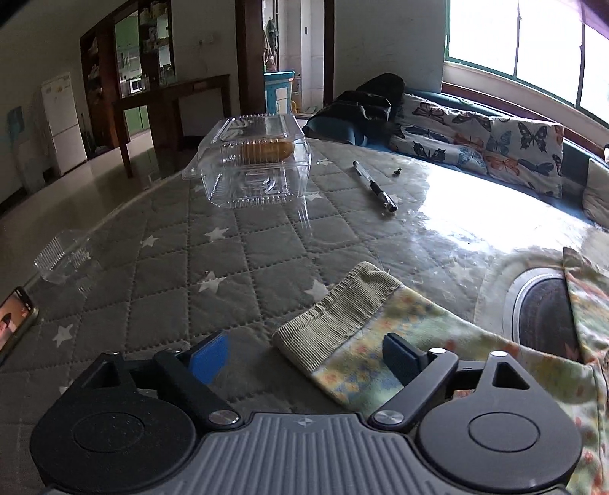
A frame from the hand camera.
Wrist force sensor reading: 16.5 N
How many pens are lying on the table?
One pen.

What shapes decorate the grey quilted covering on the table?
The grey quilted covering is decorated with pale stars.

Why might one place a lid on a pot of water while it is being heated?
A lid retains heat, so the water comes to the boil more quickly.

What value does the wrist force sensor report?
16.5 N

Find the distance between the spot at pixel (385,171) and the ribbed sleeve cuff at pixel (335,320). Use meters.
0.289

What is the depth value of the ribbed sleeve cuff at pixel (335,320) in meters?
0.183

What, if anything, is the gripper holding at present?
The gripper does not appear to be holding anything.

